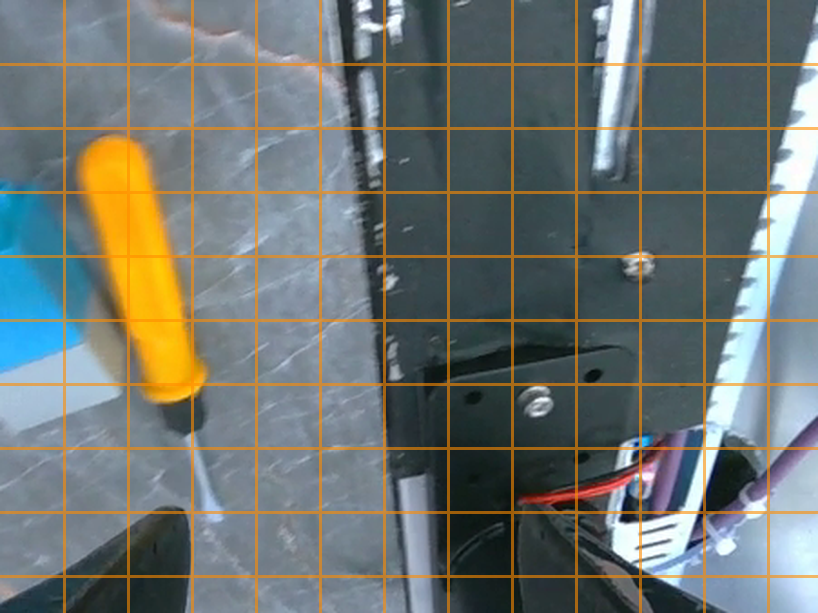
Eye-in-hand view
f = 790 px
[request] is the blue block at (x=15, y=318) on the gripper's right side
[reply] no
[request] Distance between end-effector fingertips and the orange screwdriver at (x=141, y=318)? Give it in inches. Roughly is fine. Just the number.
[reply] 4
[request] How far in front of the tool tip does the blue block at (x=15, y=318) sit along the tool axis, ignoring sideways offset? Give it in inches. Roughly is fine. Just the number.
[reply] 2
